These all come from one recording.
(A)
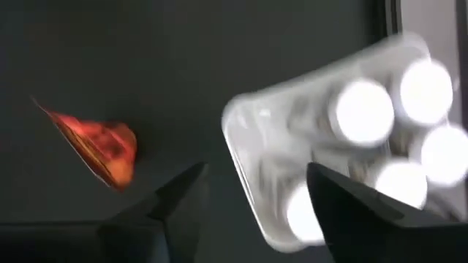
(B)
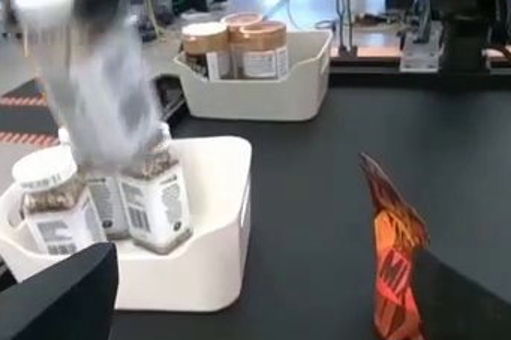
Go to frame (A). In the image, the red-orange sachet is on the left.
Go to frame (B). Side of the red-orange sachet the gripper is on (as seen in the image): left
